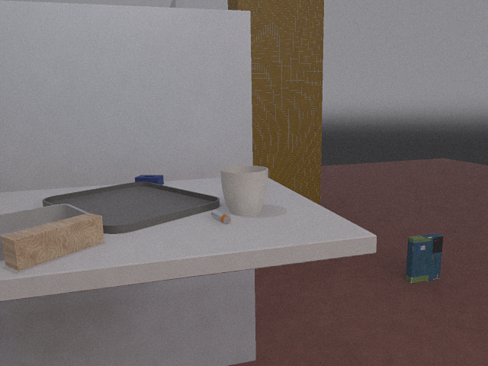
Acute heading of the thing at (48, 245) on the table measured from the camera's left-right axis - 55 deg
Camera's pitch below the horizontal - 11 deg
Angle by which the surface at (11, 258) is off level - 90 deg
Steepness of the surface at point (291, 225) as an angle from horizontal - 0 deg
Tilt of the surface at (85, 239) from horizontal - 90 deg
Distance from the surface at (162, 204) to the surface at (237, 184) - 7.4 inches
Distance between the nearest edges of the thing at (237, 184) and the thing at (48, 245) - 8.6 inches
